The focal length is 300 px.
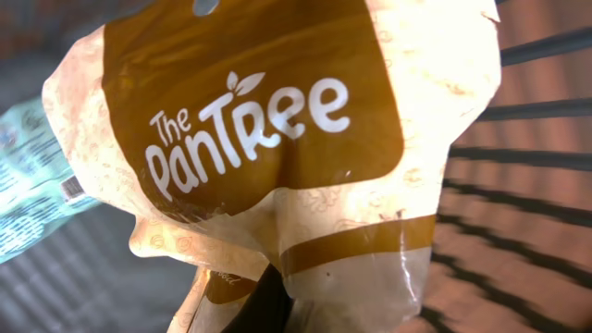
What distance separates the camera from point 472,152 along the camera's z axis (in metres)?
0.226

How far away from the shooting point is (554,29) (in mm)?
146

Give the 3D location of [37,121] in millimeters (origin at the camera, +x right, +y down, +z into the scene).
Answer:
(-149, -26, 170)

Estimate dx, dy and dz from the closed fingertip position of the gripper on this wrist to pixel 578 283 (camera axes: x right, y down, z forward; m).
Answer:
(0.144, 0.025, 0.056)

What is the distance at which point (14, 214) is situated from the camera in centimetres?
17.7

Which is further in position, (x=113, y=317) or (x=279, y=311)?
(x=113, y=317)

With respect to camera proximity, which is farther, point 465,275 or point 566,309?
point 465,275

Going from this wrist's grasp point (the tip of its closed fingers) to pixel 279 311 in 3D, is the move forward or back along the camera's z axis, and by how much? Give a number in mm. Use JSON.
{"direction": "back", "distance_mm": 33}

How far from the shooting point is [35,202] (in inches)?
7.09

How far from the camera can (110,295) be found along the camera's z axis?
23.6 cm

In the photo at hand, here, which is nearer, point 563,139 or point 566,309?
point 566,309

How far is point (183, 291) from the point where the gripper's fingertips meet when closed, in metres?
0.196

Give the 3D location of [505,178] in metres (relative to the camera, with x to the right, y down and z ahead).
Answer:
(0.144, 0.007, 0.206)

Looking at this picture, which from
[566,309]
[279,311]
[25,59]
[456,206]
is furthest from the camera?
[456,206]

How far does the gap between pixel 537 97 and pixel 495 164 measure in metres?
0.057

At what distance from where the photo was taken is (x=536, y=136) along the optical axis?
180mm

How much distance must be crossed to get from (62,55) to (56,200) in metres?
0.098

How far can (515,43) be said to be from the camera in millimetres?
164

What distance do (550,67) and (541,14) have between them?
27 millimetres

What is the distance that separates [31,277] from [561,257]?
13.63 inches

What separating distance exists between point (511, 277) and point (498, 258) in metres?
0.016

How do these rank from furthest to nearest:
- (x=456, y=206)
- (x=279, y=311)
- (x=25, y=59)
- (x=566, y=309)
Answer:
1. (x=456, y=206)
2. (x=25, y=59)
3. (x=566, y=309)
4. (x=279, y=311)

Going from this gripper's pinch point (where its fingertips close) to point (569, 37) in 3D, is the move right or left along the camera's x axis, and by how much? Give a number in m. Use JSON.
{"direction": "right", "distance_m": 0.132}

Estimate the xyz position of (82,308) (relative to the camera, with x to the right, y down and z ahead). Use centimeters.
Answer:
(-16.7, 11.0, 23.1)

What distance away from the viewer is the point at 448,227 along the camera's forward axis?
225 millimetres

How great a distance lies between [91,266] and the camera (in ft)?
0.751

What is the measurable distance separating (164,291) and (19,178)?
13.2 centimetres
